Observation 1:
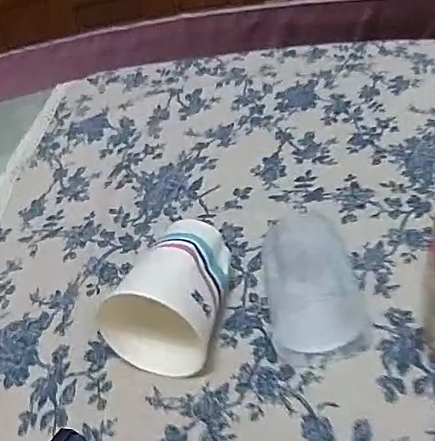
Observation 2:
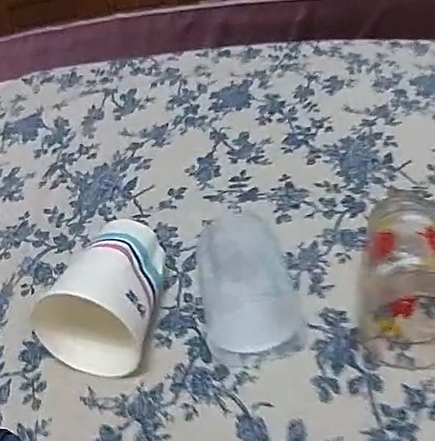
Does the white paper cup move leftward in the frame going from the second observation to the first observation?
No.
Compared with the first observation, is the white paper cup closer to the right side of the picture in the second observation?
No.
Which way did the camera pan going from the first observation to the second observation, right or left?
Right.
